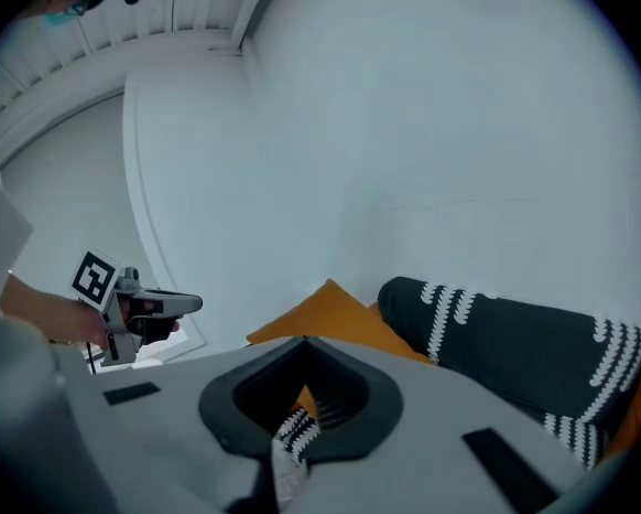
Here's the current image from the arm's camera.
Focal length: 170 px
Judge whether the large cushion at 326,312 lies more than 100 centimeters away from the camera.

no

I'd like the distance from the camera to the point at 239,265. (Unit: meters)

1.104 meters from the camera.

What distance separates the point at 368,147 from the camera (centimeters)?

58.2 centimeters.

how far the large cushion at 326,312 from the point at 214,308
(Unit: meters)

I'd say 0.938 meters.

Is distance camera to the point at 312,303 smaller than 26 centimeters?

no

